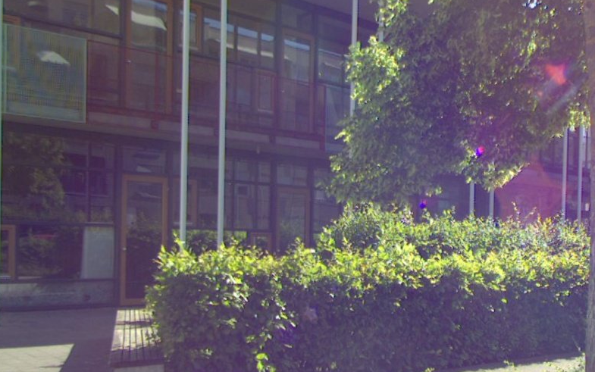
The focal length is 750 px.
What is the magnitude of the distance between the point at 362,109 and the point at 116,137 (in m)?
9.02

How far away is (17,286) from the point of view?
13.7 metres

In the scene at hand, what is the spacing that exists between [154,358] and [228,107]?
900 centimetres

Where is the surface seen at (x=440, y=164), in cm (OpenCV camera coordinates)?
(125, -19, 651)

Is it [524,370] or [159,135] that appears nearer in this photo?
[524,370]

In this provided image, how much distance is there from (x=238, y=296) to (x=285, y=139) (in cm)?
915

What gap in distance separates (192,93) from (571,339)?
810 centimetres

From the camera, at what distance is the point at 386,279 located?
788 cm

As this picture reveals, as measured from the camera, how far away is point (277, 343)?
22.6 feet

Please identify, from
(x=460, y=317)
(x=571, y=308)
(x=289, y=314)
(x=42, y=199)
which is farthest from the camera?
(x=42, y=199)

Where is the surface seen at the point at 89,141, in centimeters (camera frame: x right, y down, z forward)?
(-403, -81, 1519)

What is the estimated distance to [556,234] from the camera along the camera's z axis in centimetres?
1583

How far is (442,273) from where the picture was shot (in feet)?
27.4

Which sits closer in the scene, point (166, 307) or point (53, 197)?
point (166, 307)

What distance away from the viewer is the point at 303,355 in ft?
23.6

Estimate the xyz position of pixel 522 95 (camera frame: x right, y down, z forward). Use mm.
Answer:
(1930, -747, 6379)

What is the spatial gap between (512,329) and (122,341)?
4.72 meters

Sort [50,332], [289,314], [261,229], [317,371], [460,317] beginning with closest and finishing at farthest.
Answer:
[289,314], [317,371], [460,317], [50,332], [261,229]

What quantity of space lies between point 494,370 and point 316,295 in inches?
90.4

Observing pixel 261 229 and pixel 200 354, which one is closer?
pixel 200 354

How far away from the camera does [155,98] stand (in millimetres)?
13941

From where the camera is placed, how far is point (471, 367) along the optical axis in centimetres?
828

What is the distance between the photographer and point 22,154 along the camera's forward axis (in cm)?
1440
